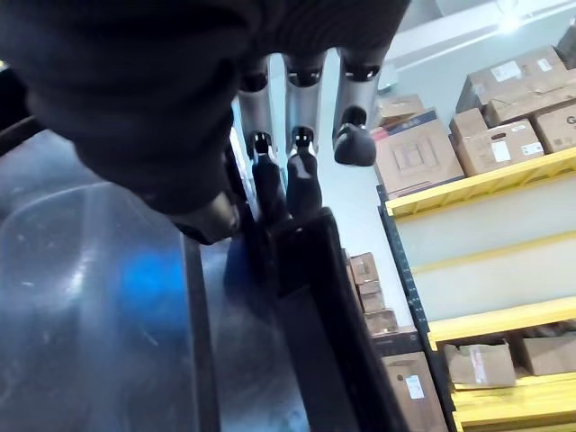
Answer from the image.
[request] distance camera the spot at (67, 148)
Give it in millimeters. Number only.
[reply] 235
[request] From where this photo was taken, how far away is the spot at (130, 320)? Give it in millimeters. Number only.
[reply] 131
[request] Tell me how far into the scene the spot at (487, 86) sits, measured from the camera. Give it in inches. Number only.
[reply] 43.2
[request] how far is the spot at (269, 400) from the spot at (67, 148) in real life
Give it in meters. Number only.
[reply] 0.250
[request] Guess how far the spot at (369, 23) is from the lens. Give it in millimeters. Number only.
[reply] 77
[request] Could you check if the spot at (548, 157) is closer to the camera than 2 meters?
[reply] yes
